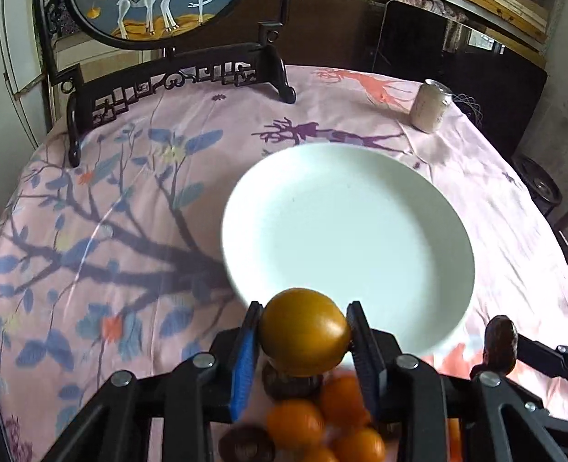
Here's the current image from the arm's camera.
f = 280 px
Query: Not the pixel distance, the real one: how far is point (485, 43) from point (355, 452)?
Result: 142.2 cm
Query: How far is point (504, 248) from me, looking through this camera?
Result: 29.2 cm
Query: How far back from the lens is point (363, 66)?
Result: 100.0 cm
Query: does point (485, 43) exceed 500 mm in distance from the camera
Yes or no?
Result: yes
